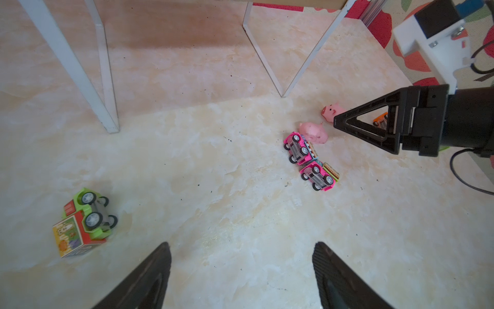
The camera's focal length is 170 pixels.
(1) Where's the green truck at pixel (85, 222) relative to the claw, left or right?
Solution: left
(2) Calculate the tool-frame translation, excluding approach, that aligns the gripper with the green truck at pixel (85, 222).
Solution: left 144 mm, down 37 mm
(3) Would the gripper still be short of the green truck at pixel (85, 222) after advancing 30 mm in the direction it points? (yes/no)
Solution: yes
